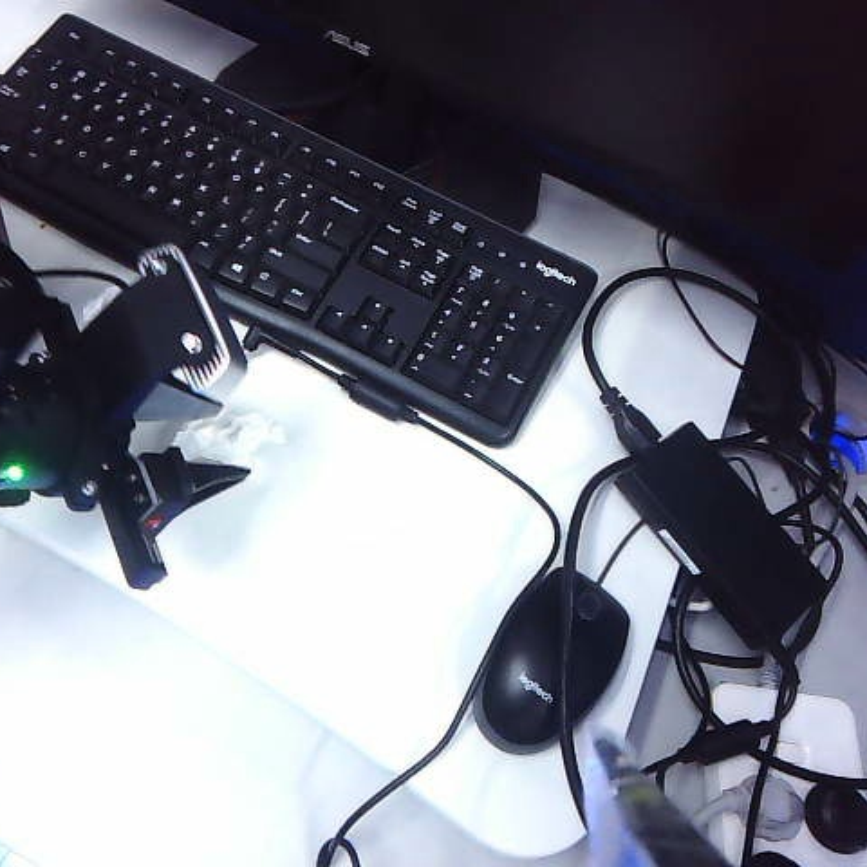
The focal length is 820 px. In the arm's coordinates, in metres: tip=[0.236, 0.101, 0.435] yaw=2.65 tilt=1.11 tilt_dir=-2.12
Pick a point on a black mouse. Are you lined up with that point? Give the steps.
Black mouse: pixel (548, 656)
Where the gripper would land, going straight down: below the image
Error right in the image ~ 0.143 m
Error up in the image ~ 0.110 m
Image right, in the arm's axes = (cos(yaw), sin(yaw)) = (cos(2.65), sin(2.65)) = (-0.882, 0.472)
Image up, in the arm's axes = (-sin(yaw), cos(yaw)) = (-0.472, -0.882)
Move = error right * image right + error up * image up = 0.143 * (-0.882, 0.472) + 0.110 * (-0.472, -0.882) = (-0.178, -0.030) m
Goal = tip + move = (0.236, 0.101) + (-0.178, -0.030) = (0.058, 0.071) m
Length of the move = sqrt((-0.178)**2 + (-0.030)**2) = 0.181 m
Lined up (within 0.02 m)? 0.181 >= 0.02, so no
